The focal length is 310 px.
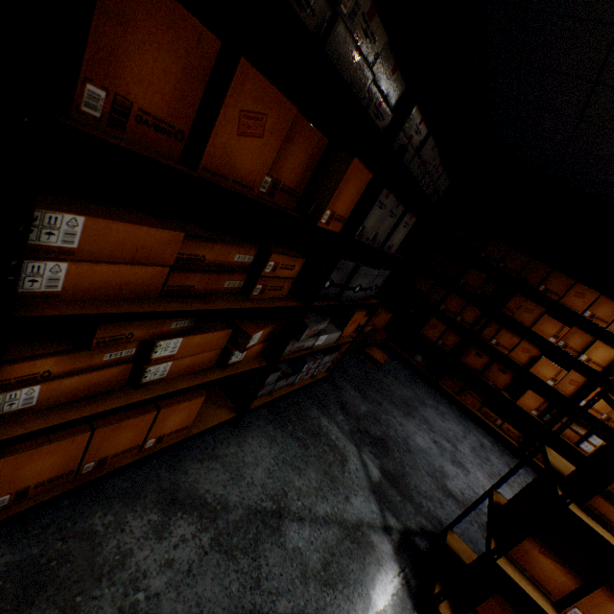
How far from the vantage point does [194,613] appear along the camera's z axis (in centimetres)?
114

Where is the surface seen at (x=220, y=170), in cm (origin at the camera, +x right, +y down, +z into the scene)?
(-24, -38, 85)

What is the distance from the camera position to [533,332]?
3676mm

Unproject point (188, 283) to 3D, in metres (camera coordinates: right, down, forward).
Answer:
(-0.41, -0.08, 1.06)

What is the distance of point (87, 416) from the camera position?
989 mm

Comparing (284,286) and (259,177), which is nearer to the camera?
(259,177)

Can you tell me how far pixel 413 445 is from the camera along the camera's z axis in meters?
2.84

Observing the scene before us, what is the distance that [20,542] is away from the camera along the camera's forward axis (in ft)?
3.49

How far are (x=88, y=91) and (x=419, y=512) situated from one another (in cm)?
272

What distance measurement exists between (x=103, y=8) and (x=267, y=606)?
191 centimetres

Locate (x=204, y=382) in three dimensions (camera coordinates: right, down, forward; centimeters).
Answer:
(-46, 34, 138)

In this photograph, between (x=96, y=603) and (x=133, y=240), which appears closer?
(x=133, y=240)

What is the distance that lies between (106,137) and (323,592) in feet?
6.25

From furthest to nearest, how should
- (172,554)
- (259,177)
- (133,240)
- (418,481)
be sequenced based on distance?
(418,481), (172,554), (259,177), (133,240)

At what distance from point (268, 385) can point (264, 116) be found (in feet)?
5.44

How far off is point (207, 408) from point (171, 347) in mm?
784

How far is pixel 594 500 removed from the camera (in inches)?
49.3

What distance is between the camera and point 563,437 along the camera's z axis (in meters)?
3.61

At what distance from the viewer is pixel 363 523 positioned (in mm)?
1848

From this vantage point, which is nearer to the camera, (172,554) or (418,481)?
(172,554)

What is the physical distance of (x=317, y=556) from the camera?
154 cm

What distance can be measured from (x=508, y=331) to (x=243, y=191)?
409 cm

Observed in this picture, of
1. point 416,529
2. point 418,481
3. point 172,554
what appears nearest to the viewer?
point 172,554
